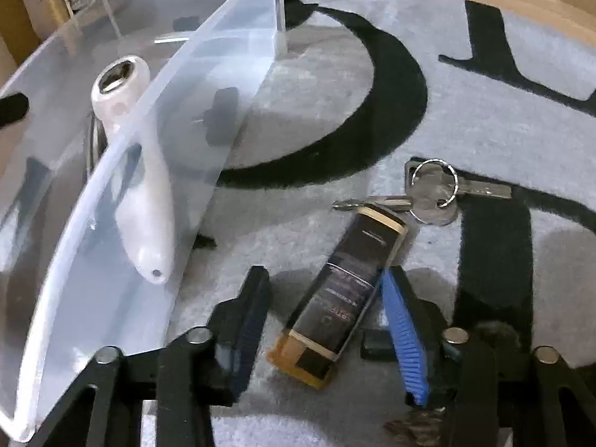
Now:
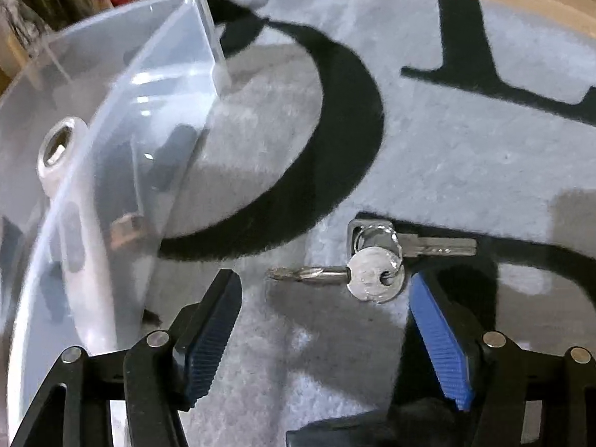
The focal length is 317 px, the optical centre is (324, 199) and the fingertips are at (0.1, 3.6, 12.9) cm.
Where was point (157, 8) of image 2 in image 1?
out of view
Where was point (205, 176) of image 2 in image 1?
[266, 121]
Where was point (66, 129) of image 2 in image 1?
[128, 63]
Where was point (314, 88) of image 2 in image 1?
[365, 61]
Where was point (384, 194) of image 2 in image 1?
[432, 145]
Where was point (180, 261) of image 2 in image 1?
[241, 189]
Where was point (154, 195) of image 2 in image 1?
[215, 133]
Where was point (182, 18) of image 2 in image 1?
out of view
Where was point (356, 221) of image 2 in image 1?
[411, 163]
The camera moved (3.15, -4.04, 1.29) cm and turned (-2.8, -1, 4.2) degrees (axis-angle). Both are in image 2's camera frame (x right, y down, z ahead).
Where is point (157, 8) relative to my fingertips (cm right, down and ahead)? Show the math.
Same point in image 1: out of view, so can't triangulate
Depth ≈ 14.6 cm
Right of the camera ≈ -10.0 cm
Down from the camera ≈ -11.5 cm
Offset = (right, down, depth) − fingertips = (-10.0, -11.5, 14.6) − (0.1, 3.6, 12.9) = (-10.1, -15.1, 1.7) cm
Between the fingers? no
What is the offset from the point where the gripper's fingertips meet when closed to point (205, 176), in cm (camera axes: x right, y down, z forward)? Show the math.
Same point in image 1: (266, 121)
Lens distortion: small
Without the rotation = (266, 121) rotated by (2.8, 1, -4.2) degrees = (265, 109)
Parallax in y = 109 − 176 = -67 px
Pixels from centre = 109 − 199 = -90 px
Depth = (focal length × move down − pixels from centre × move ahead) ÷ parallax = (317 × (-4.04) − (-90) × 1.29) ÷ (-67) = (-1280.68 − (-116.1)) ÷ (-67) = -1164.58 ÷ (-67) = 17.4 cm
Right of the camera ≈ -6.9 cm
Down from the camera ≈ -1.3 cm
Offset = (right, down, depth) − fingertips = (-6.9, -1.3, 17.4) − (0.1, 3.6, 12.9) = (-7.0, -4.9, 4.5) cm
Between the fingers? no
